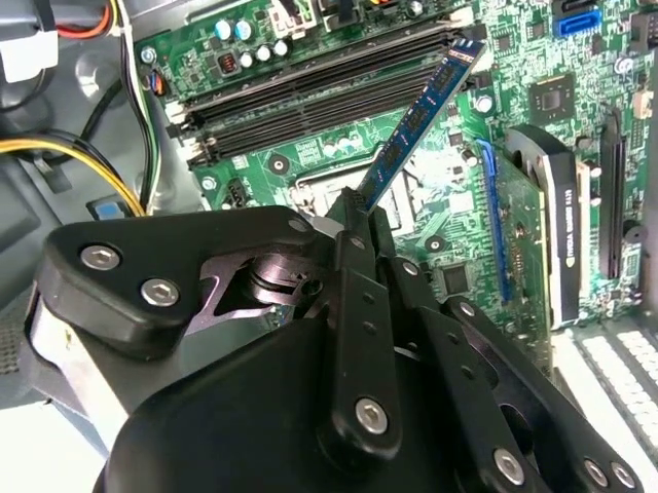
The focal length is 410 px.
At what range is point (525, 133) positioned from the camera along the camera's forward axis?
0.175 metres

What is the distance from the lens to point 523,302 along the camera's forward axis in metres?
0.211

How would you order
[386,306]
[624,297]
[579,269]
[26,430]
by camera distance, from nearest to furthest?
[386,306]
[26,430]
[579,269]
[624,297]

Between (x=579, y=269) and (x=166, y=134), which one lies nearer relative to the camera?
(x=579, y=269)

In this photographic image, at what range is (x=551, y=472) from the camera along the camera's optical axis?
84 millimetres

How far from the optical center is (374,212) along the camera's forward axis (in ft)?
0.524

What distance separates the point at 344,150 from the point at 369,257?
0.117 m

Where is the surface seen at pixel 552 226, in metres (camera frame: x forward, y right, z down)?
(0.165, 0.092, -0.007)

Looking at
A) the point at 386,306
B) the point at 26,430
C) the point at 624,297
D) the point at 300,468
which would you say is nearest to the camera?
the point at 300,468

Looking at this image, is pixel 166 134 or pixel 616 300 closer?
pixel 166 134

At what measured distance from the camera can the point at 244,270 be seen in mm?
113

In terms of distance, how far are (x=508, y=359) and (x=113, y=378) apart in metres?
0.092

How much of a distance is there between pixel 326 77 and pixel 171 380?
170 mm

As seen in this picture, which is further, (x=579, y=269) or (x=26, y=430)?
(x=579, y=269)

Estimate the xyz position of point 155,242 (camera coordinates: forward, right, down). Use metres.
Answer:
(0.084, -0.035, 0.000)

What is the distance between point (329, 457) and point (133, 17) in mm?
224

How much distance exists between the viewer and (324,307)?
9.8 centimetres

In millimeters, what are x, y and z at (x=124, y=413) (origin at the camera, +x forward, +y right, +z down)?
(63, -32, 27)

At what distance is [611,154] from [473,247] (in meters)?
0.086

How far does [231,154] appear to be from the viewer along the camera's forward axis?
0.745ft

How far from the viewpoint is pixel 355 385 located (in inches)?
2.72

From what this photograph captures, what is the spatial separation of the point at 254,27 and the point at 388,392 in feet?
0.612

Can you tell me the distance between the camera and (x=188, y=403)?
0.061 metres
